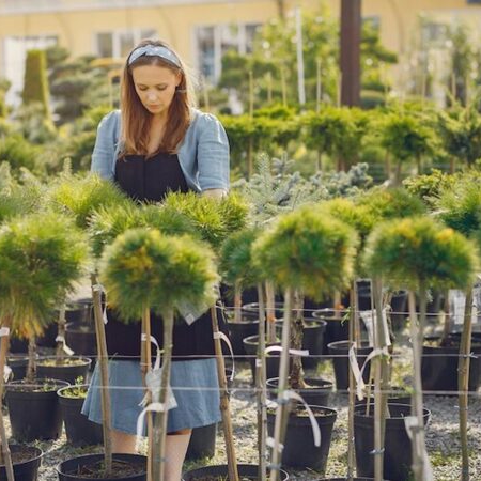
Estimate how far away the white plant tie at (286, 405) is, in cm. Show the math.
Edge pixels: (279, 390), (279, 451)
Physical size ≈ 17.4 cm
Size in the image = 451 − 390 = 61 px
Focal length ≈ 1150 px
Distance from the camera = focal length × physical size ÷ size in the image = 1150 × 17.4 ÷ 61 = 328.0 cm
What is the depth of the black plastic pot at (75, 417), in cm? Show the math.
Edge pixels: (73, 385), (86, 446)
Physical size ≈ 28.3 cm
Size in the image = √((86 − 73)² + (446 − 385)²) = 62 px
Distance from the camera = focal length × physical size ÷ size in the image = 1150 × 28.3 ÷ 62 = 524.9 cm
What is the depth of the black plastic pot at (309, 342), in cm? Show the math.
Edge pixels: (305, 317), (305, 369)
Physical size ≈ 30.1 cm
Size in the image = 369 − 317 = 52 px
Distance from the camera = focal length × physical size ÷ size in the image = 1150 × 30.1 ÷ 52 = 665.7 cm
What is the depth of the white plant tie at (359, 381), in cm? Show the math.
Edge pixels: (386, 347), (357, 400)
Physical size ≈ 21.2 cm
Size in the image = √((386 − 357)² + (400 − 347)²) = 60 px
Distance from the camera = focal length × physical size ÷ size in the image = 1150 × 21.2 ÷ 60 = 406.3 cm
